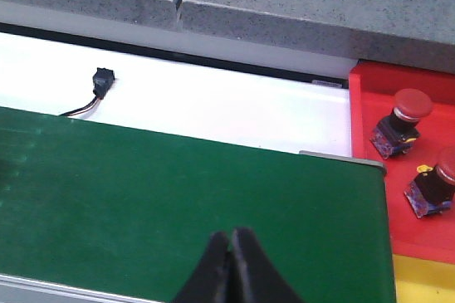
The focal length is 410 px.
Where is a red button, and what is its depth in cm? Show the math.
Position in the image: (413, 102)
Endpoints: (395, 103), (432, 103)
Size in the image = 432 − 395 = 37 px
True size ≈ 3.5 cm
Distance = focal length × true size / size in the image = 410 × 3.5 / 37 = 38.8 cm
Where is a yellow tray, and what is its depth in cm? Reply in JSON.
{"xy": [433, 290], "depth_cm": 36.8}
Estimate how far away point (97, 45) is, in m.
0.543
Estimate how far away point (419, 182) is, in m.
0.400
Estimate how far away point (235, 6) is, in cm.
45.5
